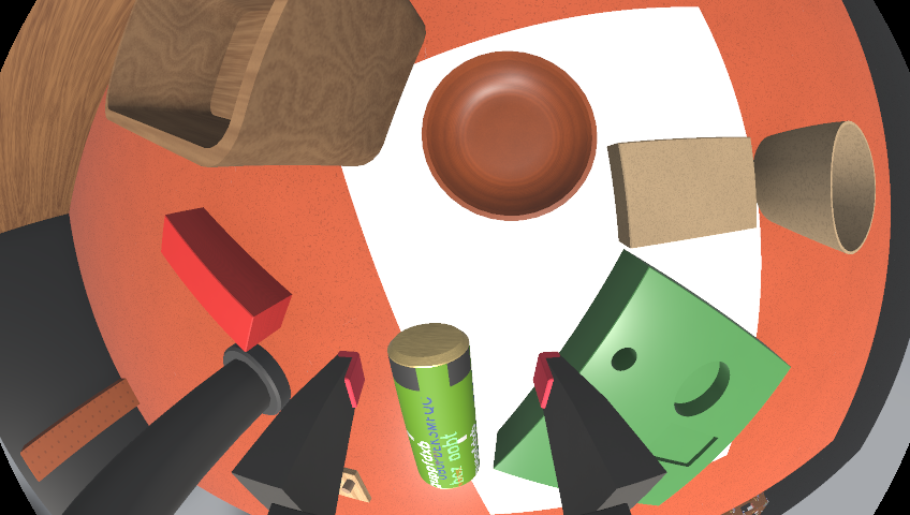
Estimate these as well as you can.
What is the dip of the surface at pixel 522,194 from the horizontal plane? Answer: 37 degrees
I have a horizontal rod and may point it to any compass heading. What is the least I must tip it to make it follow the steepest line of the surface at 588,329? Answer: 90 degrees
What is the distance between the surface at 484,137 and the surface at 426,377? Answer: 145 mm
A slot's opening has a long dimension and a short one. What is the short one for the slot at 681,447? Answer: 38 mm
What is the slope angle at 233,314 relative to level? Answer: 0 degrees
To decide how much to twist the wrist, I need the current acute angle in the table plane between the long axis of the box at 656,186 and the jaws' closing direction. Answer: 12 degrees
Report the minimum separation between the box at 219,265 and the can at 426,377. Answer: 104 mm
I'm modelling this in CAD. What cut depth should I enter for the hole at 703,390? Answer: 16 mm
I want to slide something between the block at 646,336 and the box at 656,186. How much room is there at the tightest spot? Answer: 6 mm
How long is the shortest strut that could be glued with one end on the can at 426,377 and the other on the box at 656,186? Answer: 113 mm
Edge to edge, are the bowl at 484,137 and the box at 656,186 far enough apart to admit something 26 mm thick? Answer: No
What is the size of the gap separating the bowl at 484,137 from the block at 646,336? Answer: 52 mm
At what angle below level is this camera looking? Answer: 72 degrees
